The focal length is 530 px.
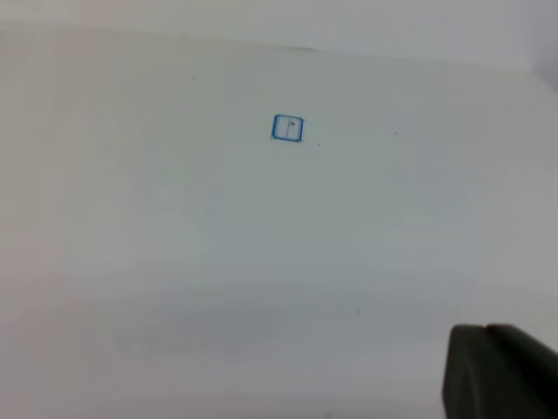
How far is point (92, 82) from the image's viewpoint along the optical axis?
411 mm

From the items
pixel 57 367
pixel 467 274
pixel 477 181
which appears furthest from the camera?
pixel 477 181

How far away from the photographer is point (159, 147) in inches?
14.37

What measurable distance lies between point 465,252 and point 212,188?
0.161 meters

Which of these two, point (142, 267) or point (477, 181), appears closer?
point (142, 267)

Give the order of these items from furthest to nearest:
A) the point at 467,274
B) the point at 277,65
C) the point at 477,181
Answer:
the point at 277,65
the point at 477,181
the point at 467,274

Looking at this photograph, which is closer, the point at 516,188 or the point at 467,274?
the point at 467,274

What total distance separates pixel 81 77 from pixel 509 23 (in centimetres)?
38.4

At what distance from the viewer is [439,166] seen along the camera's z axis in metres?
0.388

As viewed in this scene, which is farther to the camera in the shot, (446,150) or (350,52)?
(350,52)

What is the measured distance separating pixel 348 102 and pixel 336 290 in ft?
0.679

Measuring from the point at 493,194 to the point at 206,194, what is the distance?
198mm

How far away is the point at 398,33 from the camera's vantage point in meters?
0.498

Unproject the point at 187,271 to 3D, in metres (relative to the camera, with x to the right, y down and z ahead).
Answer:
(-0.045, 0.025, 0.289)

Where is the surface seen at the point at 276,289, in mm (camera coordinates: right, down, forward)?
(4, 35, 287)

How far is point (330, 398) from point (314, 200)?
0.457ft

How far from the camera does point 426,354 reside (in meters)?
0.267

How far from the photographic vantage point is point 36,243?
290 millimetres

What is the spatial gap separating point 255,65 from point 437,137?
6.67 inches

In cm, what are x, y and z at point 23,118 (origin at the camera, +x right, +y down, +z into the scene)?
(-16.9, -7.3, 36.5)

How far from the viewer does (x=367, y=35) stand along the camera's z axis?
499 millimetres

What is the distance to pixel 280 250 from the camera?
309 mm

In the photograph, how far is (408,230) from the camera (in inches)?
13.04
